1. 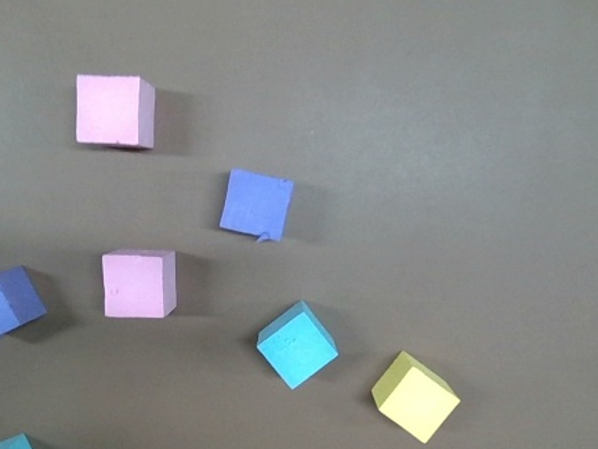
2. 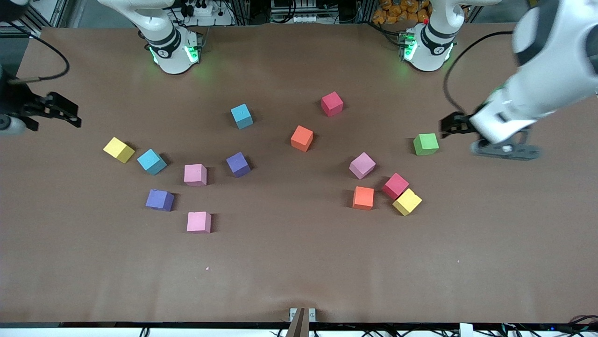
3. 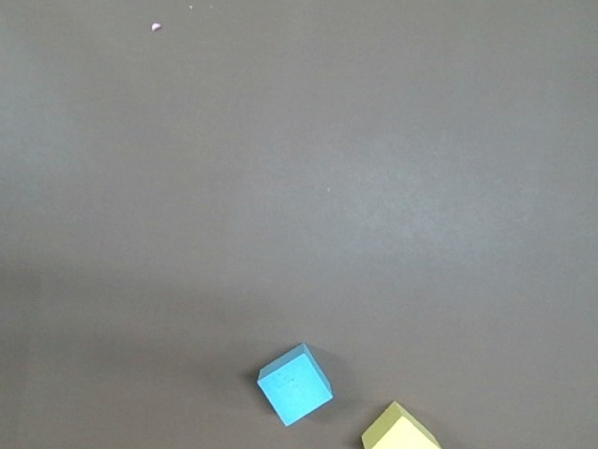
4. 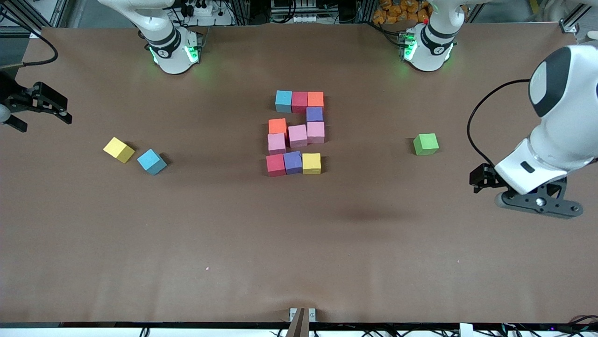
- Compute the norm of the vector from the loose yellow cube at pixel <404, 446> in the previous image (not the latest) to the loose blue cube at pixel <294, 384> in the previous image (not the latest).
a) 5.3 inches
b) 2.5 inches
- a
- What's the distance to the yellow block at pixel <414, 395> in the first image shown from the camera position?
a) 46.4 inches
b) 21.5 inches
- b
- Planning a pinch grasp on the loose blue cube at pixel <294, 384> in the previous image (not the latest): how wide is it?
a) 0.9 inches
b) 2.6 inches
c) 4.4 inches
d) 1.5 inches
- b
